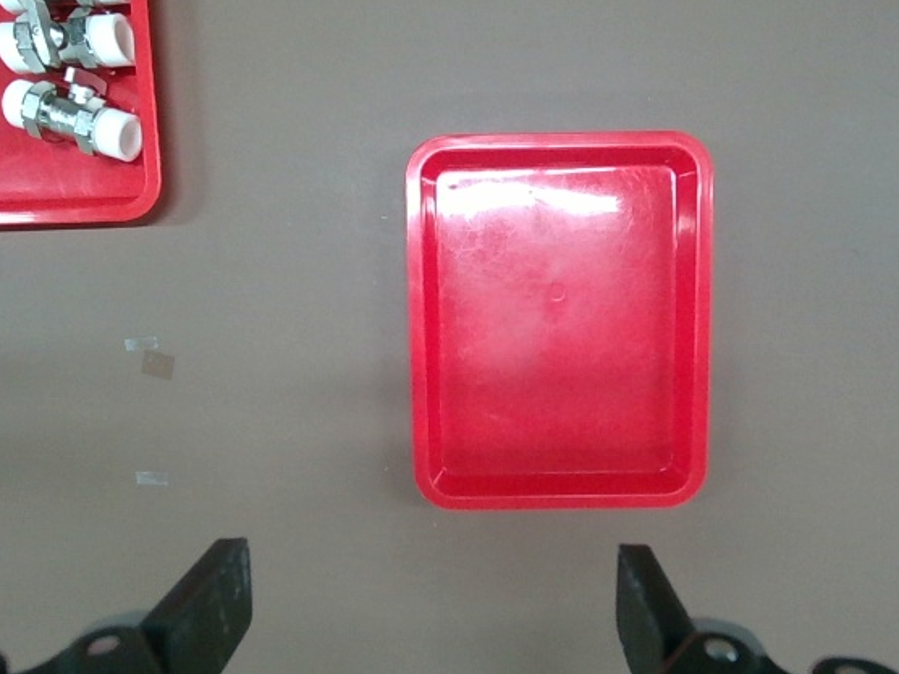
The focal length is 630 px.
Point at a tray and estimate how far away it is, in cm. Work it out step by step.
Location: (561, 244)
Edges: (558, 132), (563, 506)
Span in the image = sqrt((563 - 558)^2 + (506 - 132)^2) = 374 px
True span: about 33.0 cm
Depth = focal length * true span / span in the image = 630 * 33.0 / 374 = 55.6 cm
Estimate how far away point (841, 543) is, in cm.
59.5
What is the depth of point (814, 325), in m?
0.573
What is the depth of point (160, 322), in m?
0.584
